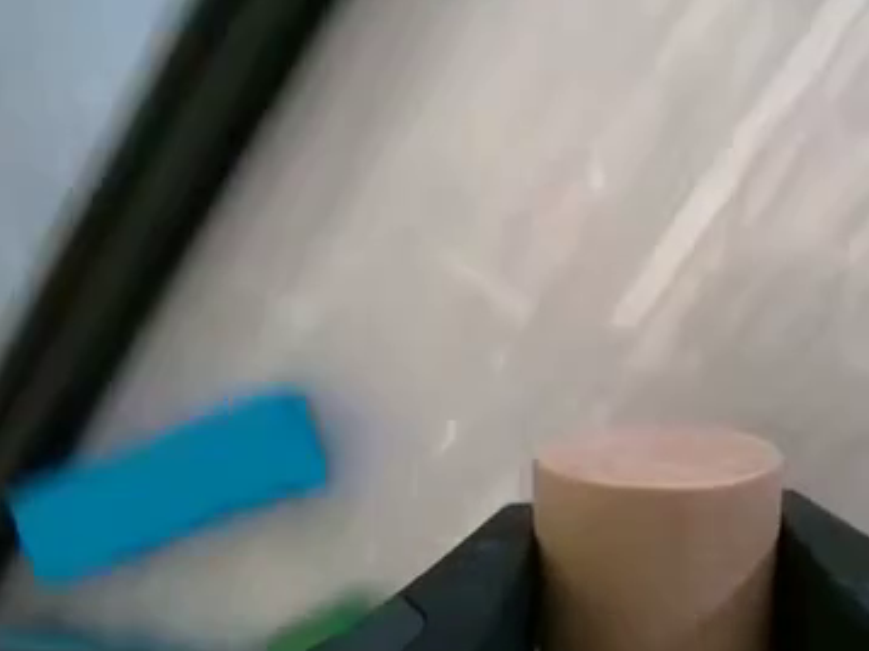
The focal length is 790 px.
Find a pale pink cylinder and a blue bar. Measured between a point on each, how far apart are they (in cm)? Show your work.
Pale pink cylinder: at (659, 559), depth ≈ 8.5 cm
Blue bar: at (168, 482), depth ≈ 17.5 cm
Difference across the image ≈ 9.7 cm
Depth difference = 17.5 - 8.5 = 9.0 cm
Straight-line distance = √(difference across the image² + depth difference²) = √(9.7² + 9.0²) = 13.2 cm
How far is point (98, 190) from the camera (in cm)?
17.0
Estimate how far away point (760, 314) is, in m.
0.155
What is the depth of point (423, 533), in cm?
17.7
